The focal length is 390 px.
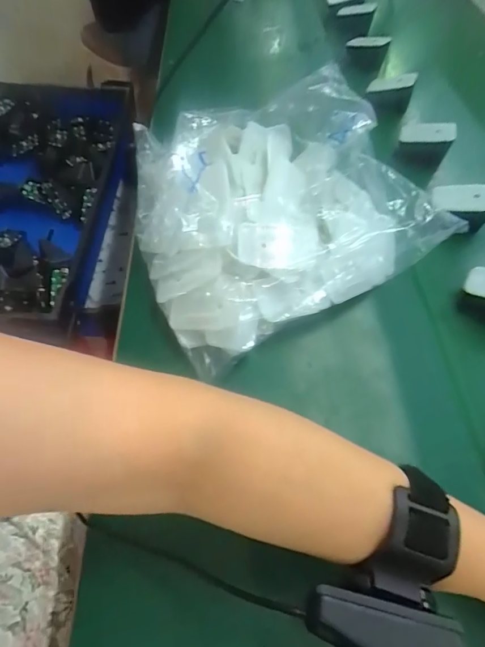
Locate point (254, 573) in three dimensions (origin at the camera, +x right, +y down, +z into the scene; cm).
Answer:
(0.8, 17.2, 26.5)

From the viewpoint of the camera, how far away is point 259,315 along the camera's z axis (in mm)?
332

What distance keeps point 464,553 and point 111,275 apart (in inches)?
24.53

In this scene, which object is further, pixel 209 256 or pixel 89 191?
pixel 89 191

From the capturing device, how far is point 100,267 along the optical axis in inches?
26.76

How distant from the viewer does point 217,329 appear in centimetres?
33.0

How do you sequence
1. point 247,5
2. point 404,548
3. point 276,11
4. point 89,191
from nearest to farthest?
point 404,548 → point 89,191 → point 247,5 → point 276,11

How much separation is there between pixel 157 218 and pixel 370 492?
288 millimetres

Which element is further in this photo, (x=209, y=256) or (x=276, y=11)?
(x=276, y=11)

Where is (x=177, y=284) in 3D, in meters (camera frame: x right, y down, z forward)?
(-0.059, -0.036, 0.350)

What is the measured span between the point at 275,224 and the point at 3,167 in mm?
588

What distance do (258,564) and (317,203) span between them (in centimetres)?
30.8

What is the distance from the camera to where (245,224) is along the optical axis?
1.131ft

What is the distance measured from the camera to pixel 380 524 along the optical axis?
0.631 ft

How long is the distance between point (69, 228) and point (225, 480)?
0.595 meters

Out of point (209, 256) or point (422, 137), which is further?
point (422, 137)

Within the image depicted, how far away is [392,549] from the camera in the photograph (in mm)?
189

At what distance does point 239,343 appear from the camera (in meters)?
0.328

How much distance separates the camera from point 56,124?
719 mm

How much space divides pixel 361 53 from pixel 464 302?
1.541 ft

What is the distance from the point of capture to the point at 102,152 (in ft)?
2.344

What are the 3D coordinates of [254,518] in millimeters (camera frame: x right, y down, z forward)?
(6, 102, 202)

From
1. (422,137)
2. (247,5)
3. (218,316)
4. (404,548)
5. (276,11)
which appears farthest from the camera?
(276,11)
